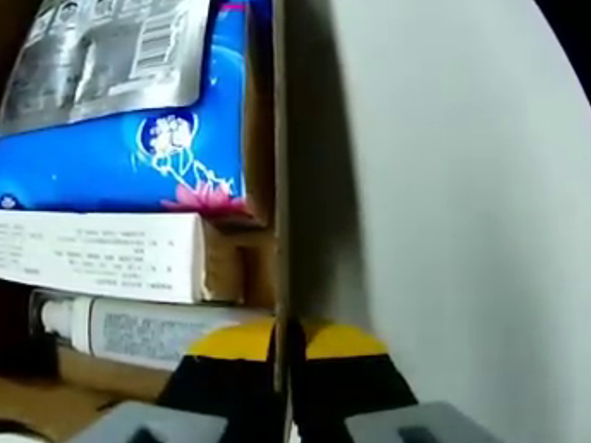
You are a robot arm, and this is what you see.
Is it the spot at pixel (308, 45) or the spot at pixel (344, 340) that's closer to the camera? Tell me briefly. The spot at pixel (344, 340).
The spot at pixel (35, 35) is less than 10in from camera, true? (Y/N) Y.
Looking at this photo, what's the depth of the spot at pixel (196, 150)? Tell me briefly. It's roughly 4.9in from the lens.
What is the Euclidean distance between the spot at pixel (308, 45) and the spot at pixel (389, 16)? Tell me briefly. Just about 2.4in.
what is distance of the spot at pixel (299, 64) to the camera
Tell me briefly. The spot at pixel (299, 64) sits about 7.7in away.
